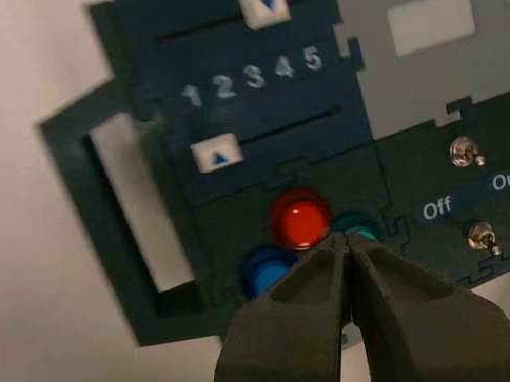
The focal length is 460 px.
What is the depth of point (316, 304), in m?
0.088
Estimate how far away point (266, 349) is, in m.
0.072
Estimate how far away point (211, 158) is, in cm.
20.5
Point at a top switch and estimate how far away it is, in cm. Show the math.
Pixel: (263, 3)
Edge pixels: (244, 14), (286, 2)
Apparent span = sqrt((286 - 244)**2 + (14 - 2)**2) = 44 px
Physical span ~ 2.0 cm
Distance = focal length * physical span / apparent span = 460 * 2.0 / 44 = 20.9 cm
